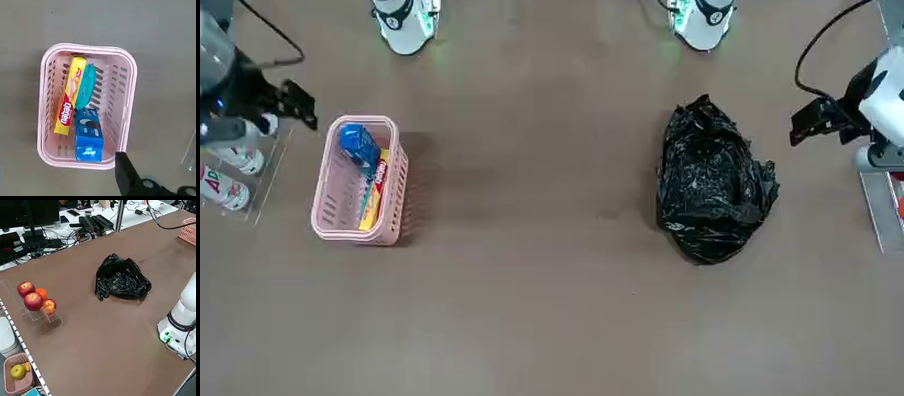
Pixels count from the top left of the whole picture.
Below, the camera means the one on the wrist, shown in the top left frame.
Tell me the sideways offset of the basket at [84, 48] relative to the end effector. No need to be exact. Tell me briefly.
Estimate: 4 centimetres right.
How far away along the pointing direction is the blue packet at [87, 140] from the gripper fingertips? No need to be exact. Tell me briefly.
Around 25 centimetres forward.
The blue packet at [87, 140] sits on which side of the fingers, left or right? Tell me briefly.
Right for the blue packet at [87, 140].
